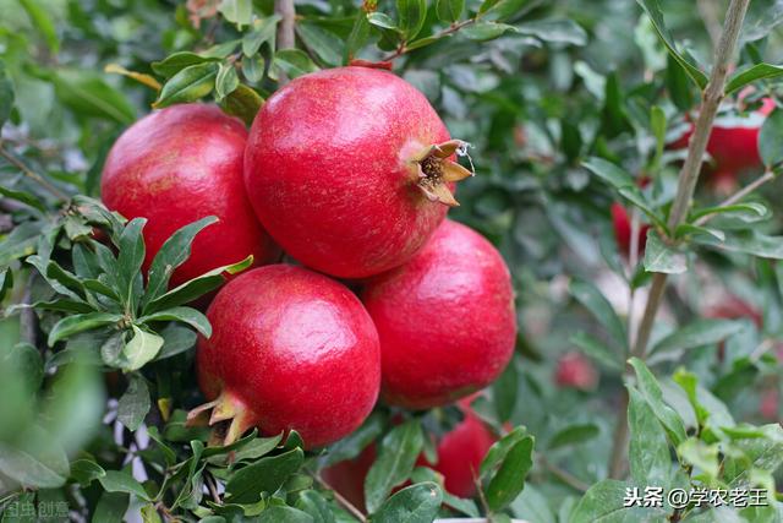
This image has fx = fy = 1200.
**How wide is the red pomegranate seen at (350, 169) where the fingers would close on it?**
85 mm.

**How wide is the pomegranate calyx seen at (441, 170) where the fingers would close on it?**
26 mm.

